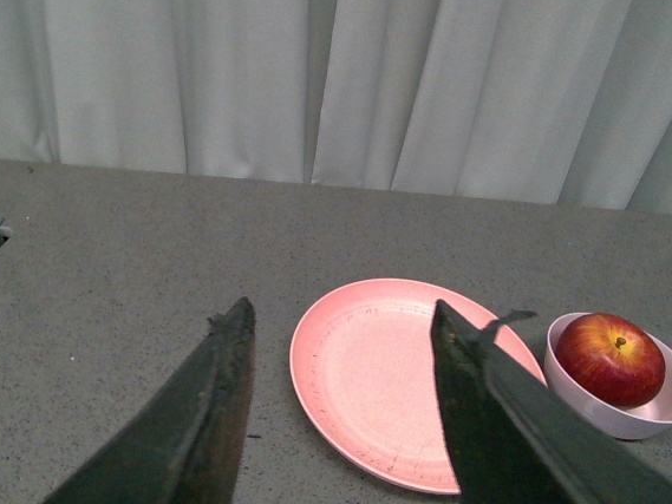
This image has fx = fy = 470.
Question: how far ahead of the gripper tips is the bowl located at (646,420) along its axis
Roughly is fine. Tell me briefly.
Answer: 17 centimetres from the fingertips.

Question: My fingers need to get to the plate located at (360,355). Left or right, up or down, forward or back, by how much each? Roughly is fine. Reply in plain English.
Answer: Estimate: 5 centimetres to the right, 26 centimetres down and 25 centimetres forward.

Question: Please tell me the depth of the apple located at (605,351) as seen from the camera. Roughly is fine. Tell me briefly.
Answer: Estimated at 39 centimetres.

Question: Quick one: in the hand's frame, is the apple located at (605,351) up or down from the tool line, and how far? Roughly is fine. Tell me briefly.
Answer: Target offset 22 centimetres down.

